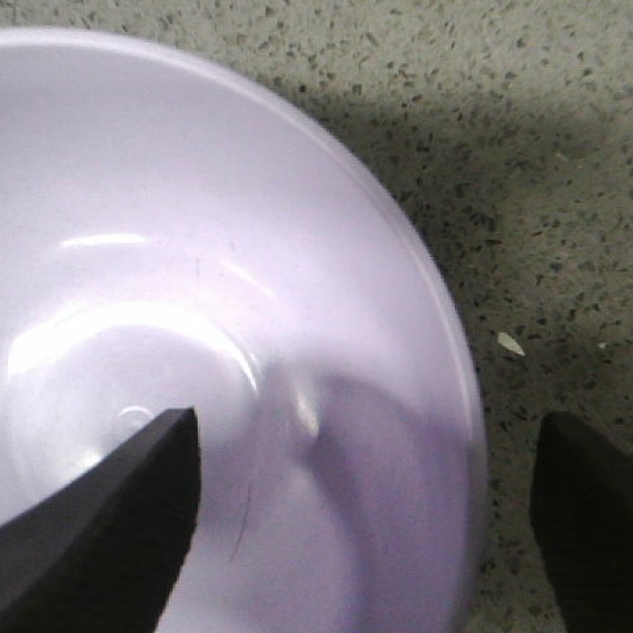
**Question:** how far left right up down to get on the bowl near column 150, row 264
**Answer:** left by 50 mm; up by 24 mm

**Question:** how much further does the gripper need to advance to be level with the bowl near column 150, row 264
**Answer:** 41 mm

